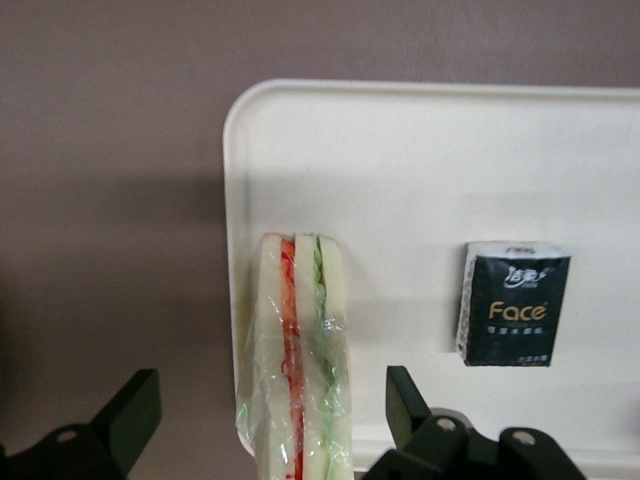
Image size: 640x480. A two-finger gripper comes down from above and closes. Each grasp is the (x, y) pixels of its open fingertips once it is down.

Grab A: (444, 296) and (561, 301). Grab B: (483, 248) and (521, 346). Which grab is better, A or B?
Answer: A

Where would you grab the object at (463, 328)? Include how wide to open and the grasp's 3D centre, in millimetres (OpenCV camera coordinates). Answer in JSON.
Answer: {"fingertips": [[441, 292], [563, 310]], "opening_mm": 80, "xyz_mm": [115, 36, 248]}

